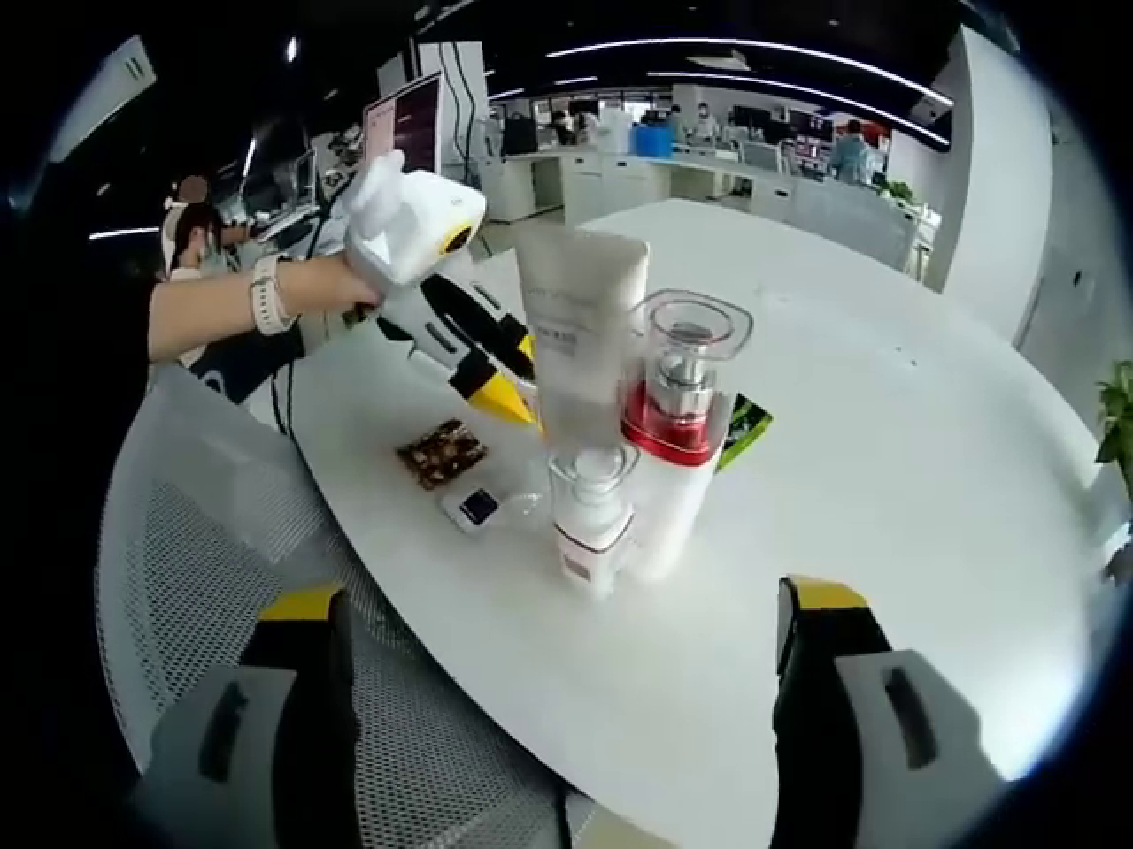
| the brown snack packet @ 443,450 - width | 6 cm. |
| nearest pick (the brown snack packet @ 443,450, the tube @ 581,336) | The tube. |
